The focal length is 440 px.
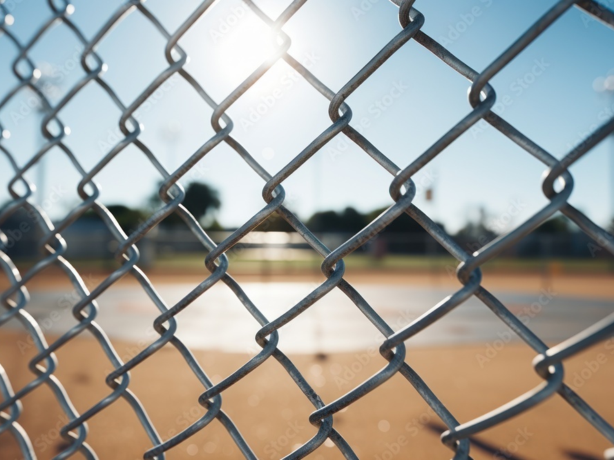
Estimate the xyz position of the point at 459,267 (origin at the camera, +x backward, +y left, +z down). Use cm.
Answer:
(-63, -22, 5)

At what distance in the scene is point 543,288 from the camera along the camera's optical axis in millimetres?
17309

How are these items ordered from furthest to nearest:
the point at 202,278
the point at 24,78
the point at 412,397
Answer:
the point at 202,278
the point at 412,397
the point at 24,78

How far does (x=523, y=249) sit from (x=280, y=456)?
110ft

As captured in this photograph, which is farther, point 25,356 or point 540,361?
point 25,356

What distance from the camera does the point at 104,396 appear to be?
4455mm

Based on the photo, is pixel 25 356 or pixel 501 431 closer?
pixel 501 431

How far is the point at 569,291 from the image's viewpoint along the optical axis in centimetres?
1637

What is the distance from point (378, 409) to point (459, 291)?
3784 mm

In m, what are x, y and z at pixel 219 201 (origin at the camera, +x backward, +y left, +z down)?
(-58.36, 11.46, -3.71)

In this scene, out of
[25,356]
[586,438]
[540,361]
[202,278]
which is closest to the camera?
[540,361]

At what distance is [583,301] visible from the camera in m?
13.4

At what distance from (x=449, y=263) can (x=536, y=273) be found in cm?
509

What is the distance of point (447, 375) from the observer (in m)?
5.28

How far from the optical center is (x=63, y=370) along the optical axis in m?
5.37

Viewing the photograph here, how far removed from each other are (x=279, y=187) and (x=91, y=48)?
62 centimetres

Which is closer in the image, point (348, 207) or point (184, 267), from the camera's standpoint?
point (184, 267)

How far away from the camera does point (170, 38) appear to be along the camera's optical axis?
911 millimetres

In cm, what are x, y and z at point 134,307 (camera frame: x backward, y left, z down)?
(-1183, 456, 205)

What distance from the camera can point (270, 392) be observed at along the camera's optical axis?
4.57 m

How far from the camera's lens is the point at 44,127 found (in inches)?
45.1

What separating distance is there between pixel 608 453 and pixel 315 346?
22.0 ft

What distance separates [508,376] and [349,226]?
1393 inches
